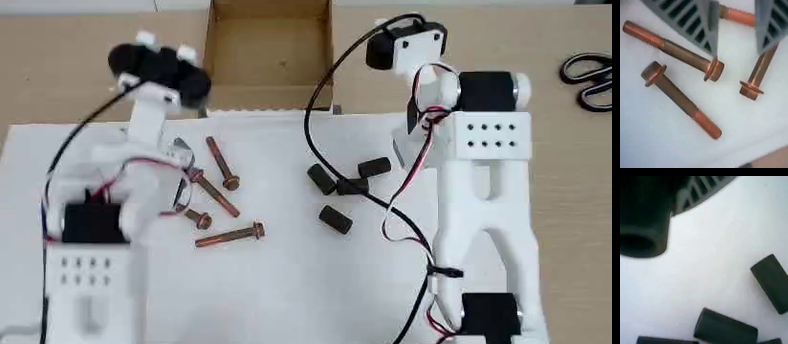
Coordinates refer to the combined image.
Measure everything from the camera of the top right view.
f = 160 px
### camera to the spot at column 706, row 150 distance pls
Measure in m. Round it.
About 0.22 metres

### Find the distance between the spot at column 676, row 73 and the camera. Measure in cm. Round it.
About 23 centimetres

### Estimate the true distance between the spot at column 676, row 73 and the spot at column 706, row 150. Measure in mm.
About 117 millimetres

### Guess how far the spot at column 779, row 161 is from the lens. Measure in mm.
About 232 millimetres

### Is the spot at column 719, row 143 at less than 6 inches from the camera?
No

